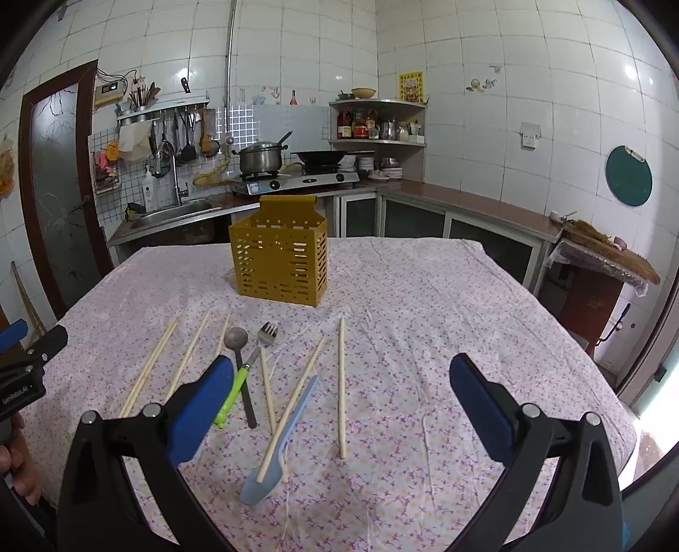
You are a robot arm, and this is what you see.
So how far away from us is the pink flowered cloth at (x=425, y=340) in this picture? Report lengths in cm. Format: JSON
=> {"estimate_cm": 35.4}
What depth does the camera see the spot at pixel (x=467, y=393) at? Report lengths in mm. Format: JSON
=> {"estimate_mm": 85}
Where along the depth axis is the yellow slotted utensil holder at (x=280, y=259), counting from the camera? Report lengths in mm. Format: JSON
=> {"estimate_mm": 408}
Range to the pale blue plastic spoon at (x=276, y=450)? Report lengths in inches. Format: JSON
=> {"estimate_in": 8.1}
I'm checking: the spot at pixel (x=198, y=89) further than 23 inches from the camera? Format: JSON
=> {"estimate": true}
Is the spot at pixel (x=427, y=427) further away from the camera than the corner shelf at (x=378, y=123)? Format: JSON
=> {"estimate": false}
